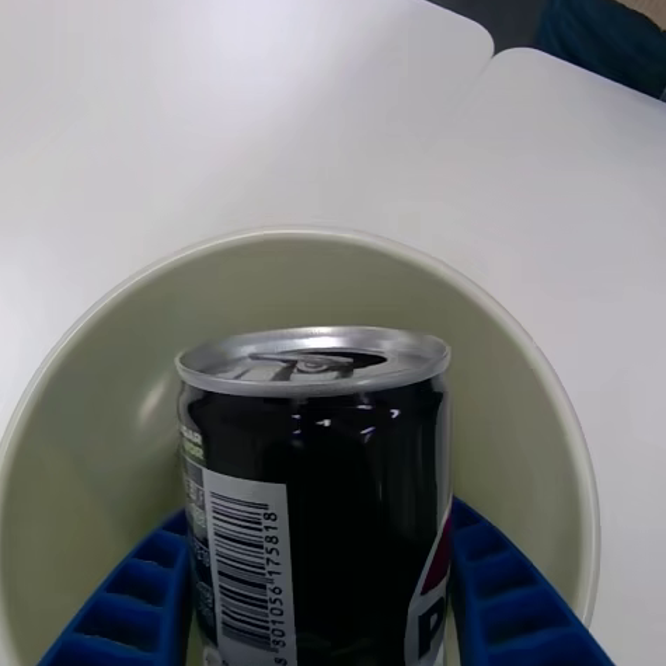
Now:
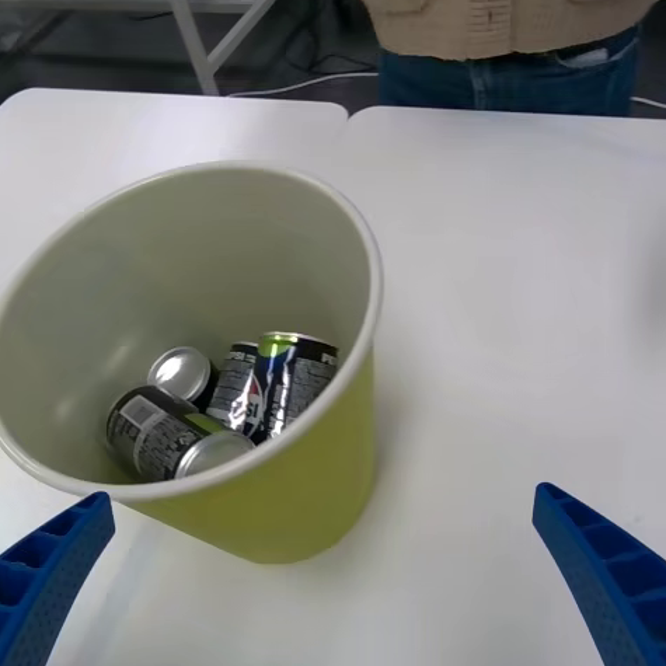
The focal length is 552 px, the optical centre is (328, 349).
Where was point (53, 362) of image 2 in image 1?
[86, 449]
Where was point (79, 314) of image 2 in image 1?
[129, 377]
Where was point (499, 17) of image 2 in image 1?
out of view
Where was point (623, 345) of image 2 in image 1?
out of view
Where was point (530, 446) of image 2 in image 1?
[606, 590]
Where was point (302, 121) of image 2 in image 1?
[436, 38]
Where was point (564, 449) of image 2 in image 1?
[643, 606]
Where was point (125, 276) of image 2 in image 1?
[200, 327]
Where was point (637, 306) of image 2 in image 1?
out of view
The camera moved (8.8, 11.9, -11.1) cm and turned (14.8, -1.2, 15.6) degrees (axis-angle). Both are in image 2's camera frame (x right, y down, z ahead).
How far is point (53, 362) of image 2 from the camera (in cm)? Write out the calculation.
Same point in image 1: (86, 449)
Lens distortion: small
Without the rotation = (86, 449) rotated by (-14.8, 1.2, -15.6) degrees = (135, 672)
Shift in y = 672 − 362 = 310 px
Pixels from centre = 672 − 349 = 323 px
Depth = (focal length × move down − pixels from centre × move ahead) ÷ shift = (552 × 11.9 − 323 × (-11.1)) ÷ 310 = (6568.8 − (-3585.3)) ÷ 310 = 10154.1 ÷ 310 = 32.8 cm
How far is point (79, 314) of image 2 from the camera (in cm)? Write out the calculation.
Same point in image 1: (129, 377)
Lens distortion: small
Without the rotation = (129, 377) rotated by (-14.8, 1.2, -15.6) degrees = (166, 578)
Shift in y = 578 − 314 = 264 px
Pixels from centre = 578 − 349 = 229 px
Depth = (focal length × move down − pixels from centre × move ahead) ÷ shift = (552 × 11.9 − 229 × (-11.1)) ÷ 264 = (6568.8 − (-2541.9)) ÷ 264 = 9110.7 ÷ 264 = 34.5 cm
